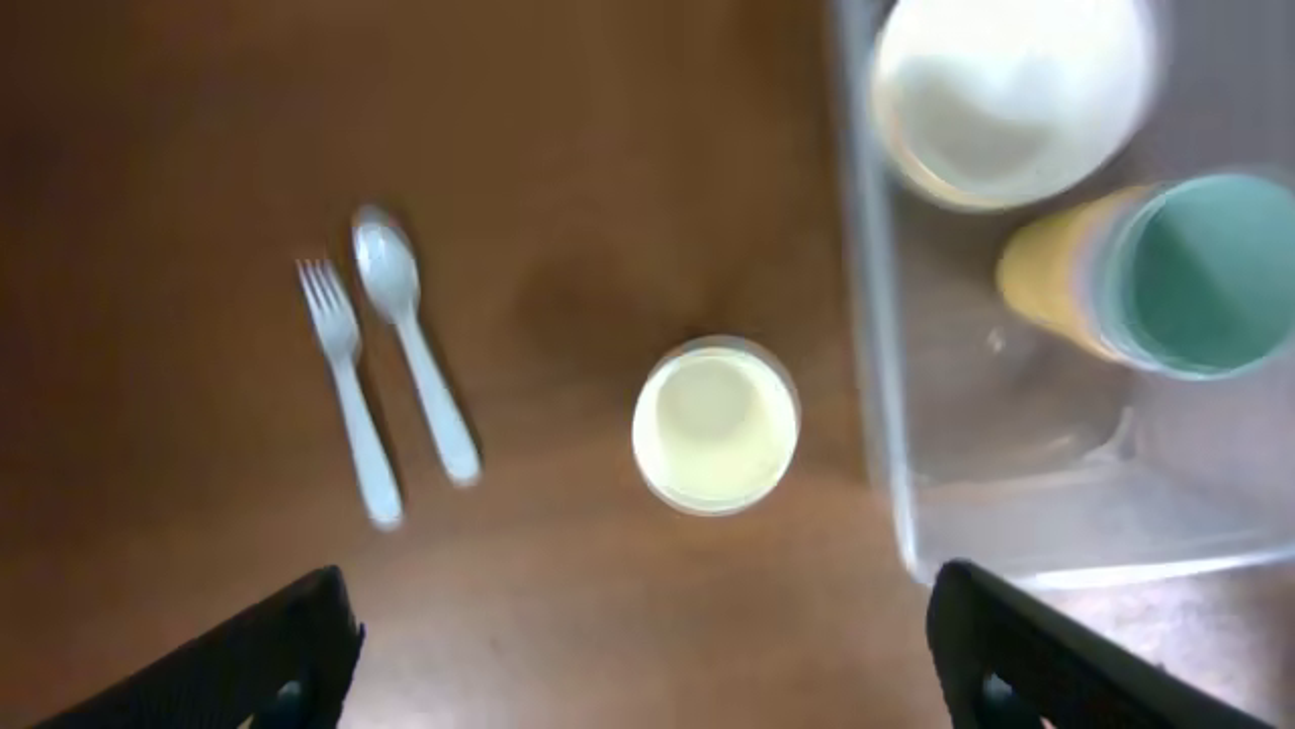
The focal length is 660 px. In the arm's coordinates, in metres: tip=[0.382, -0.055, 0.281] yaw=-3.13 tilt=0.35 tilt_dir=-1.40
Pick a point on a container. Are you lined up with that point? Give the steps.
Container: at (871, 304)
Where the gripper would land: (675, 387)
Gap right in the picture ~ 0.110 m
Gap up in the picture ~ 0.039 m
Picture right, in the arm's axes = (cos(yaw), sin(yaw)) = (cos(-3.13), sin(-3.13)) = (-1.000, -0.012)
Picture up, in the arm's axes = (-sin(yaw), cos(yaw)) = (0.012, -1.000)
Move = gap right * picture right + gap up * picture up = 0.110 * (-1.000, -0.012) + 0.039 * (0.012, -1.000) = (-0.110, -0.040) m
Target = tip + move = (0.382, -0.055) + (-0.110, -0.040) = (0.272, -0.095) m
Distance to move = sqrt((-0.110)**2 + (-0.040)**2) = 0.117 m
Lined up (within 0.02 m)? 0.117 >= 0.02, so no
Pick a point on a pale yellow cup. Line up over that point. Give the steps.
Pale yellow cup: at (713, 424)
Where the gripper would land: (675, 387)
Gap right in the picture ~ 0.019 m
Gap up in the picture ~ -0.017 m
Picture right, in the arm's axes = (cos(yaw), sin(yaw)) = (cos(-3.13), sin(-3.13)) = (-1.000, -0.012)
Picture up, in the arm's axes = (-sin(yaw), cos(yaw)) = (0.012, -1.000)
Move = gap right * picture right + gap up * picture up = 0.019 * (-1.000, -0.012) + (-0.017) * (0.012, -1.000) = (-0.019, 0.017) m
Target = tip + move = (0.382, -0.055) + (-0.019, 0.017) = (0.363, -0.038) m
Distance to move = sqrt((-0.019)**2 + 0.017**2) = 0.025 m
Lined up already (within 0.02 m)? 0.025 >= 0.02, so no
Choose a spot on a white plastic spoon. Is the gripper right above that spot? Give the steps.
White plastic spoon: at (413, 347)
Where the gripper would land: (675, 387)
Gap right in the picture ~ -0.158 m
Gap up in the picture ~ 0.011 m
Picture right, in the arm's axes = (cos(yaw), sin(yaw)) = (cos(-3.13), sin(-3.13)) = (-1.000, -0.012)
Picture up, in the arm's axes = (-sin(yaw), cos(yaw)) = (0.012, -1.000)
Move = gap right * picture right + gap up * picture up = -0.158 * (-1.000, -0.012) + 0.011 * (0.012, -1.000) = (0.158, -0.009) m
Target = tip + move = (0.382, -0.055) + (0.158, -0.009) = (0.540, -0.064) m
Distance to move = sqrt(0.158**2 + (-0.009)**2) = 0.158 m
Lined up (within 0.02 m)? 0.158 >= 0.02, so no
